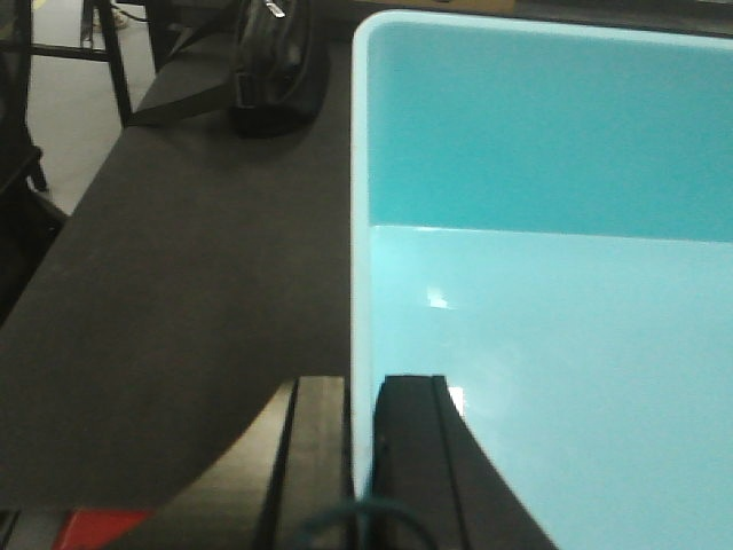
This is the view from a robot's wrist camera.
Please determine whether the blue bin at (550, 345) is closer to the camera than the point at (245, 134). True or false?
true
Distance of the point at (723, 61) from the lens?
around 6 in
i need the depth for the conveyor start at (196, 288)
around 23 in
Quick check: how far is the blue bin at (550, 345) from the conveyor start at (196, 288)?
around 17 in
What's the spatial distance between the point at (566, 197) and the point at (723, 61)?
around 3 in
